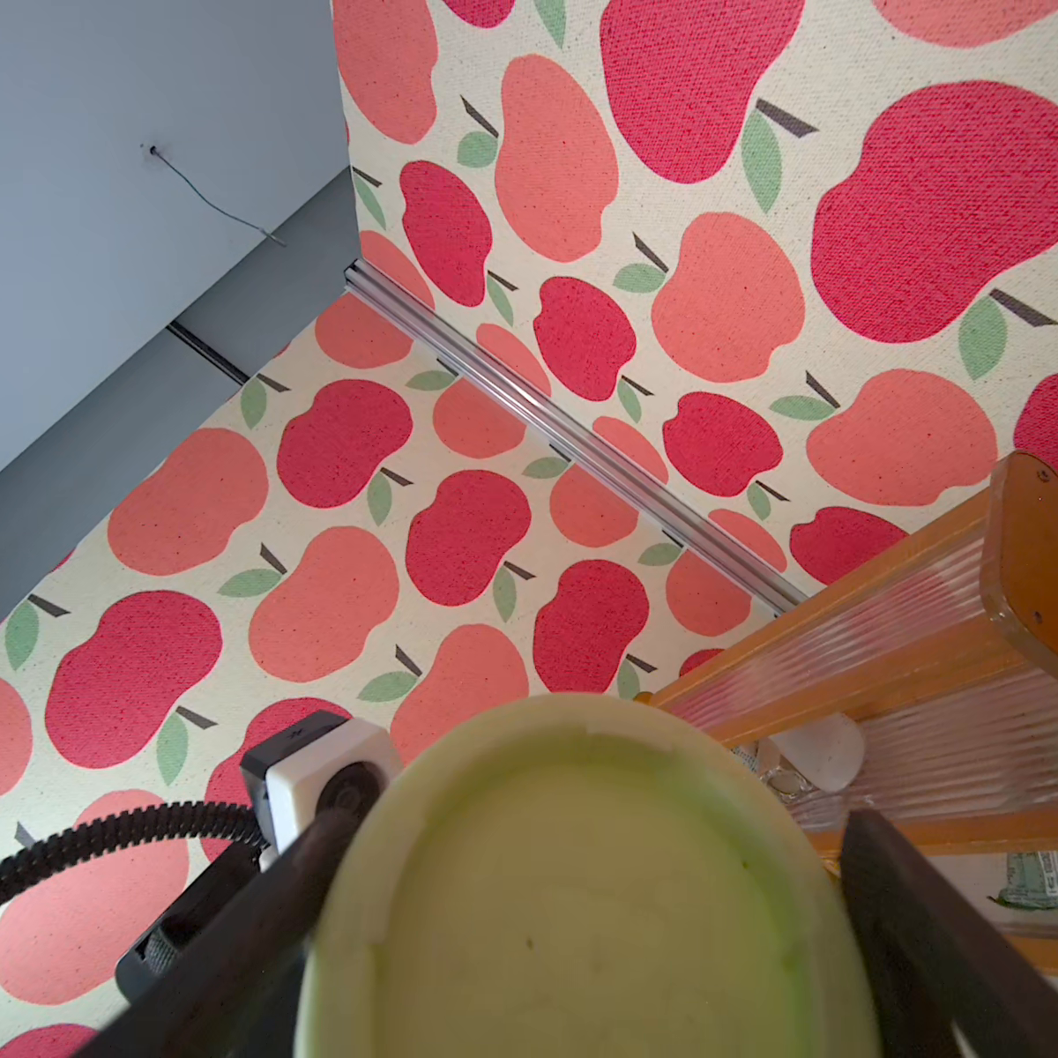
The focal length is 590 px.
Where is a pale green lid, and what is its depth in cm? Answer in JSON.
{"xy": [584, 894], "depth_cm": 8.5}
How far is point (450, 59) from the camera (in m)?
0.537
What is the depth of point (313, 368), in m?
0.828
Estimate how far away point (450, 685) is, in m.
0.746
